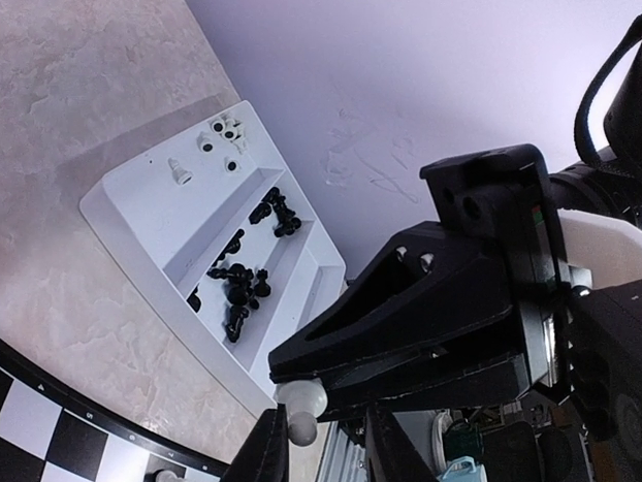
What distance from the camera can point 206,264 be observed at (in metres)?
0.286

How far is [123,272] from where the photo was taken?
0.238 m

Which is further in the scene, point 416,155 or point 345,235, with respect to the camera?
point 345,235

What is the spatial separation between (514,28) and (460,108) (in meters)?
0.156

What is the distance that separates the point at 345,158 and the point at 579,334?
1.758ft

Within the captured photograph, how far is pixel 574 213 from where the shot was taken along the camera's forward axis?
0.096 metres

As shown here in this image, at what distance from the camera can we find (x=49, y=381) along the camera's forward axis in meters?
0.148

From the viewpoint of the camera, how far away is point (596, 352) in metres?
0.061

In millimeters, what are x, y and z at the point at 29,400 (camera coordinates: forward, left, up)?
(133, 151, -82)

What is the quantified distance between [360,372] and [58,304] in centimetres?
18.9

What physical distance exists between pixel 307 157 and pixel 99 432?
0.509m

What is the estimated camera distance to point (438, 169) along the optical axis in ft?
0.408

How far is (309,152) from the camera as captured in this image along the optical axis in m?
0.588

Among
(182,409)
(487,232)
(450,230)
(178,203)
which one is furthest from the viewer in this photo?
(178,203)

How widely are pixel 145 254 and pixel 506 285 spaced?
21.1cm

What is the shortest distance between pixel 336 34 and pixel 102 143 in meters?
0.385

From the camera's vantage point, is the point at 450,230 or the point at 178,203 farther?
the point at 178,203

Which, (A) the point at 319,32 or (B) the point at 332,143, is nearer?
(A) the point at 319,32

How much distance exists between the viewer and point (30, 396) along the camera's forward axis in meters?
0.134

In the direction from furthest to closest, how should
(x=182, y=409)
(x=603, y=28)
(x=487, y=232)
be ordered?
(x=603, y=28)
(x=182, y=409)
(x=487, y=232)

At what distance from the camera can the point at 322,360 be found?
0.350ft

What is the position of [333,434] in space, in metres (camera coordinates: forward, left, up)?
(0.404, -0.016, -0.236)

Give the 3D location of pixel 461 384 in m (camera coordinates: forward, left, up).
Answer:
(0.104, -0.045, -0.045)
